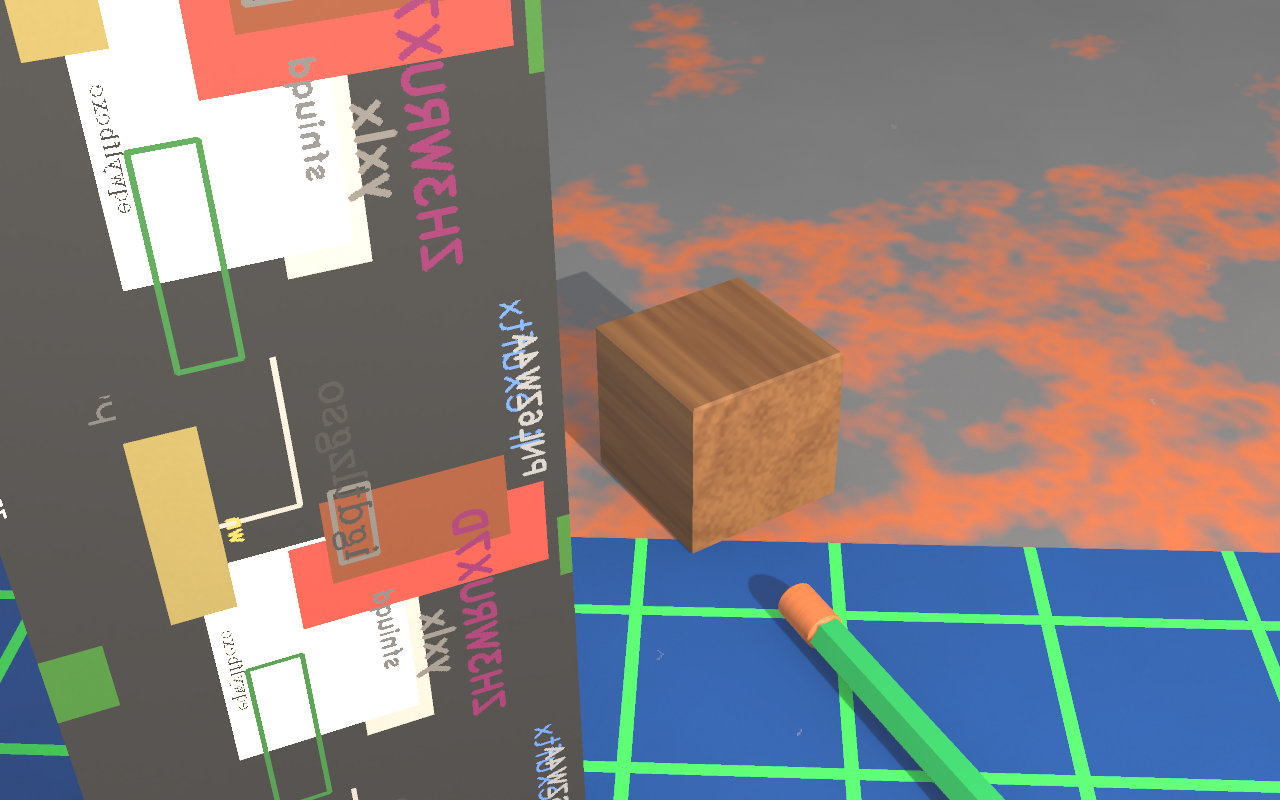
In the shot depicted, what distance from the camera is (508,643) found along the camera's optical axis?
21.5 centimetres

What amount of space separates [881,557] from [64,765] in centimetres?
17.5

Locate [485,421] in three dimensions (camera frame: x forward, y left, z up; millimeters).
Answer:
(192, 19, -3)

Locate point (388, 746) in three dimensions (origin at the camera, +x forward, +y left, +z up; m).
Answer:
(0.216, 0.036, -0.049)

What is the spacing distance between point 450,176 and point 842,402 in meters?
0.23

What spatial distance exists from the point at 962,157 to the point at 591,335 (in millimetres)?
159

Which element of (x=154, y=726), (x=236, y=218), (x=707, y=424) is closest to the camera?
(x=236, y=218)

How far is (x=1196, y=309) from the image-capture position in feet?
1.39

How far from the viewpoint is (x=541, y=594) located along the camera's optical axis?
0.21 meters

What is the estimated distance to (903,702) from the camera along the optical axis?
0.29 m

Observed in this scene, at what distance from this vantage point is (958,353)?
40.7 cm

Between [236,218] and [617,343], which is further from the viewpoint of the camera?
[617,343]

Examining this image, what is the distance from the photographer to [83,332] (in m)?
0.16

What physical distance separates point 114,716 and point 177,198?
72mm

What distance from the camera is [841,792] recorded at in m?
0.29

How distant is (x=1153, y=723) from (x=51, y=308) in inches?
8.88

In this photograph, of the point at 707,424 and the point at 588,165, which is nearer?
the point at 707,424

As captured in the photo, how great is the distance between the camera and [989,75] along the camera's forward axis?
1.819 feet

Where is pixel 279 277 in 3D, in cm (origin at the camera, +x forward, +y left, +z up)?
(17.0, 4.0, 1.4)

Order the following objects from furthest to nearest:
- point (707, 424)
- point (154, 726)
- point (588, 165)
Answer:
point (588, 165), point (707, 424), point (154, 726)

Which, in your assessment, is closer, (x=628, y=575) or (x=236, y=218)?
(x=236, y=218)

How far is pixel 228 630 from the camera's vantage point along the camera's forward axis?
19.4cm

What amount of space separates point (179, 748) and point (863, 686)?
0.14 metres
